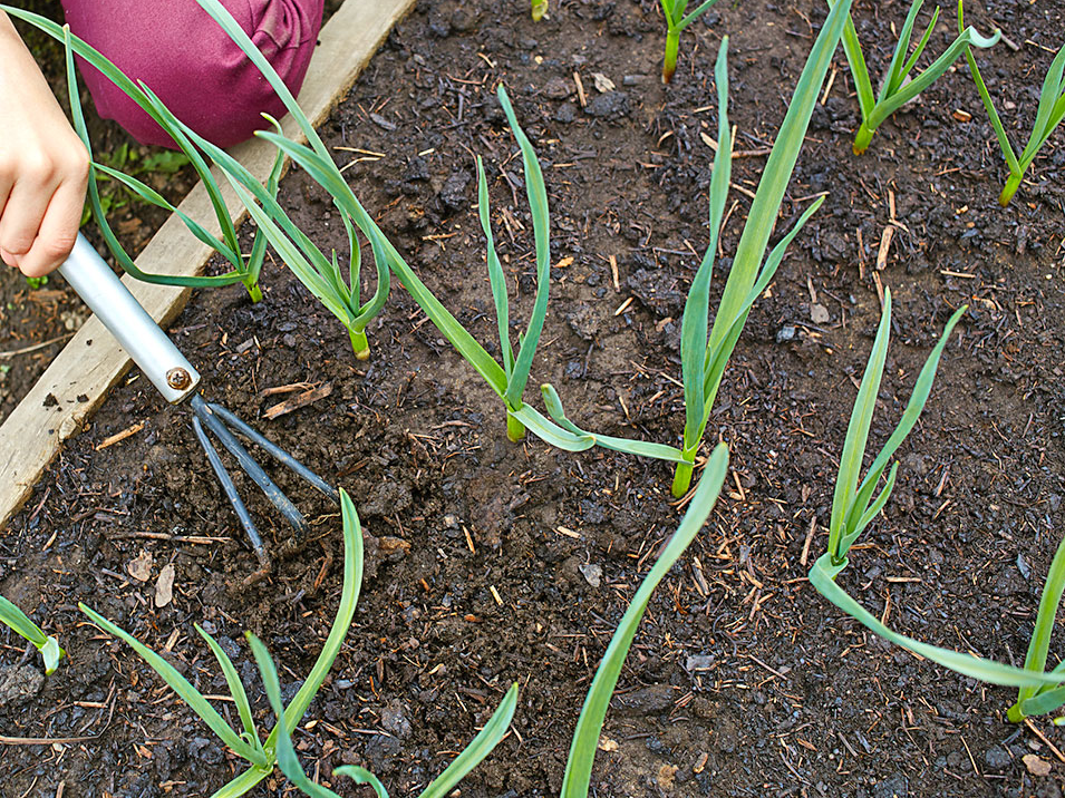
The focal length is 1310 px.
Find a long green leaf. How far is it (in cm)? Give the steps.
Location: (707, 263)
Edges: (687, 444), (727, 39)
Apparent span = √((727 − 687)² + (444 − 39)²) = 407 px
Actual span ≈ 17.3 cm
Depth = focal length × actual span / apparent span = 1310 × 17.3 / 407 = 55.7 cm
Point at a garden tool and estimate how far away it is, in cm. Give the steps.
Location: (184, 388)
Edges: (71, 249), (299, 532)
Apparent span = √((299 − 71)² + (532 − 249)²) = 363 px
Actual span ≈ 17.9 cm
Depth = focal length × actual span / apparent span = 1310 × 17.9 / 363 = 64.6 cm
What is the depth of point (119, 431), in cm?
72.5
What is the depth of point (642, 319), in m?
0.727
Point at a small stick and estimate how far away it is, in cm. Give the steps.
Location: (173, 537)
Edges: (112, 535), (231, 541)
Apparent span = √((231 − 112)² + (541 − 535)²) = 119 px
Actual span ≈ 6.3 cm
Depth = focal length × actual span / apparent span = 1310 × 6.3 / 119 = 69.4 cm
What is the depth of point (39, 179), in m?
0.627
